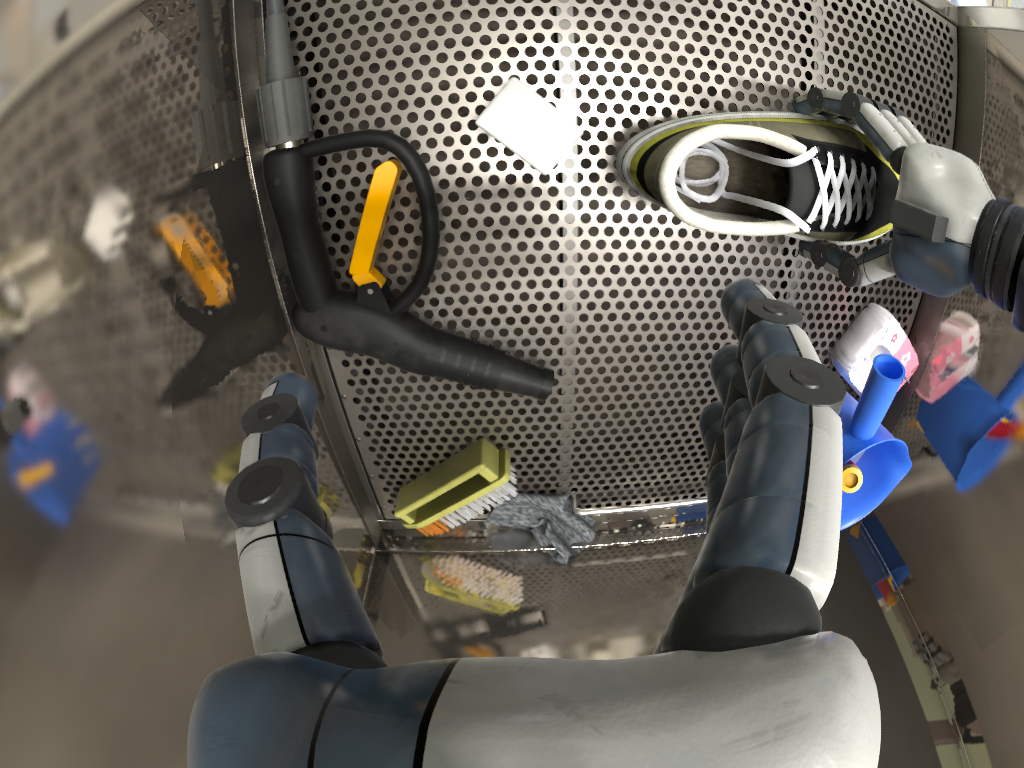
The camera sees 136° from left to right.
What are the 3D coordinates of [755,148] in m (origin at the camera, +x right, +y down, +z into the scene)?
(0.176, -0.170, 0.246)

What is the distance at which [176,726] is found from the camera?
0.13 metres

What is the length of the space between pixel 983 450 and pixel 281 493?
0.57 m

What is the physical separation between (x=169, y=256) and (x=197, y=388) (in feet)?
0.26

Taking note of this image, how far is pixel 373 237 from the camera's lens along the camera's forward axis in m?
0.29

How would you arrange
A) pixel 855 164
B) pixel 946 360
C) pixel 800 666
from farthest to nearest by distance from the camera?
pixel 946 360 → pixel 855 164 → pixel 800 666

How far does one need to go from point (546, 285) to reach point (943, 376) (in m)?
0.49

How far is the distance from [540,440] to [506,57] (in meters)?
0.35

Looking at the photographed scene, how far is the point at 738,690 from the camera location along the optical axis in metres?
0.03

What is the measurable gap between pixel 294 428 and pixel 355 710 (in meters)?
0.10

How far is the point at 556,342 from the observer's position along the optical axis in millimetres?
533

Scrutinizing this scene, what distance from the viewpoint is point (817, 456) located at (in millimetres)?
52

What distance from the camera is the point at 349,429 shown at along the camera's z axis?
436mm

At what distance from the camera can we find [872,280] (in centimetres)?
22.5

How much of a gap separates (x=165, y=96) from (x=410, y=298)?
231 mm

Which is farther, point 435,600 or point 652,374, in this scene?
point 435,600

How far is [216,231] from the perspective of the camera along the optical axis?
22.5 centimetres

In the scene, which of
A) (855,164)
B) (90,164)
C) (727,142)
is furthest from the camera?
(727,142)

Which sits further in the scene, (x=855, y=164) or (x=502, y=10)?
(x=502, y=10)

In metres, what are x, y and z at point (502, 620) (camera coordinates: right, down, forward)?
(-0.010, 0.258, 0.425)

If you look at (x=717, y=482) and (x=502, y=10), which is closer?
(x=717, y=482)

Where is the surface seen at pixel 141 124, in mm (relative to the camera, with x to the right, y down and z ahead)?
(-196, -138, 139)

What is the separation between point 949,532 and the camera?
0.952 feet
